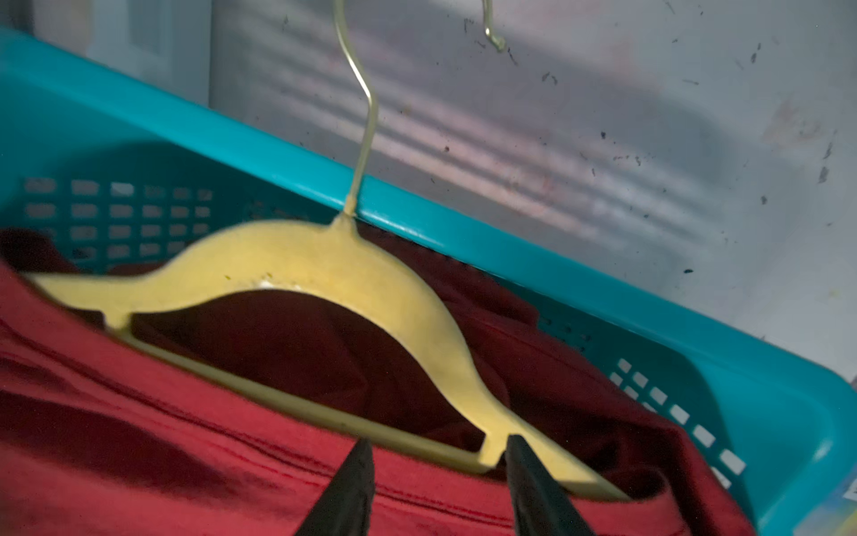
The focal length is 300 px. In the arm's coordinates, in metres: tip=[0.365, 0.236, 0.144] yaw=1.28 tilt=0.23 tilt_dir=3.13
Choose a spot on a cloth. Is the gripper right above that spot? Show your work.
Cloth: pixel (135, 449)
Where the gripper would land: (445, 310)
Error right in the picture: about -0.114 m
Error up in the picture: about -0.015 m
Picture right, in the arm's axes = (cos(yaw), sin(yaw)) = (cos(1.28), sin(1.28)) = (0.287, 0.958)
Picture up, in the arm's axes = (-sin(yaw), cos(yaw)) = (-0.958, 0.287)
Move = error right * picture right + error up * picture up = -0.114 * (0.287, 0.958) + (-0.015) * (-0.958, 0.287) = (-0.018, -0.114) m
Target = tip + move = (0.365, 0.236) + (-0.018, -0.114) = (0.347, 0.122) m
Distance to move = sqrt((-0.018)^2 + (-0.114)^2) = 0.115 m
Lined up (within 0.02 m)? 0.115 >= 0.02, so no
